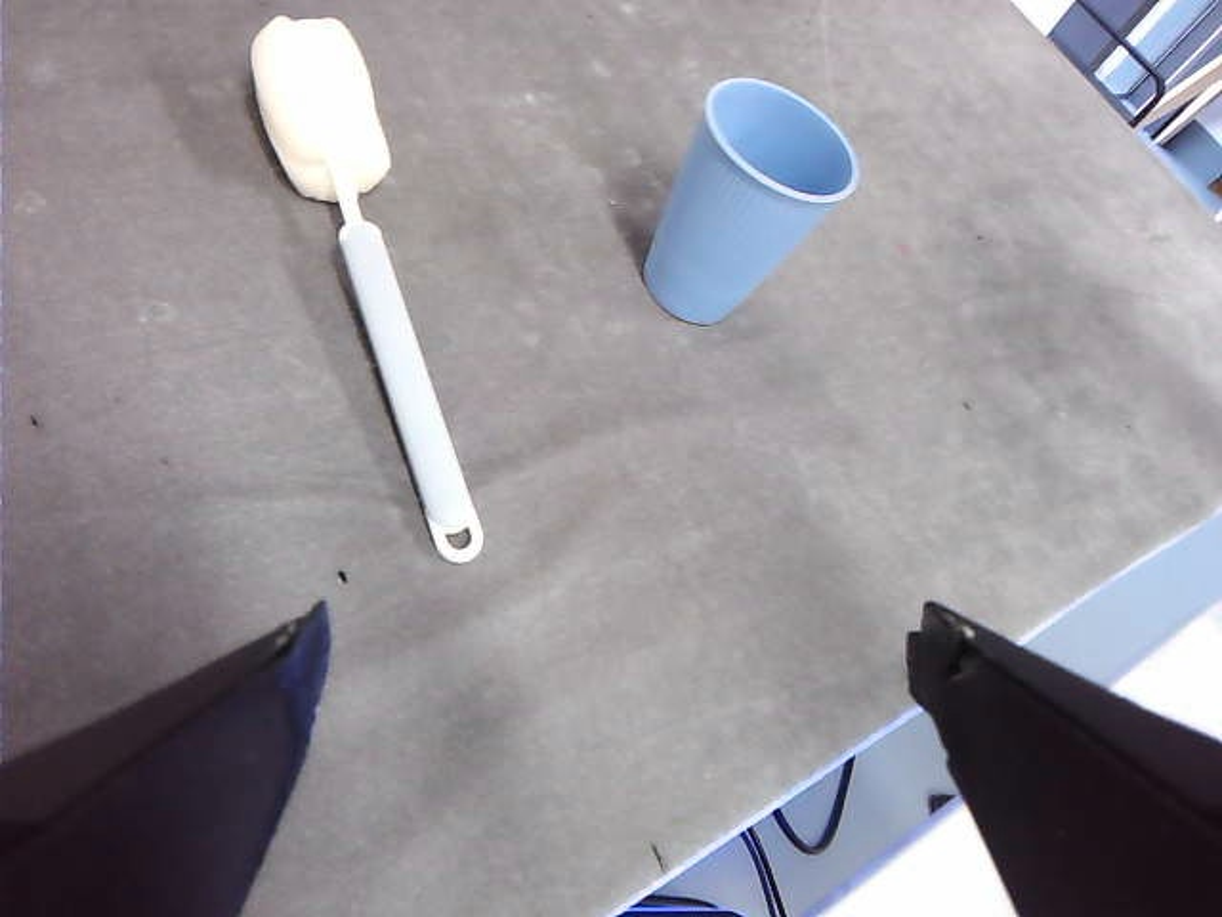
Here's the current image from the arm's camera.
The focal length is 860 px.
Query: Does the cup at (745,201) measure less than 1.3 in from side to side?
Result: No
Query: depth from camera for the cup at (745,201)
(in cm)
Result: About 40.2 cm
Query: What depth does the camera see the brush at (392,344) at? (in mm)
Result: About 369 mm
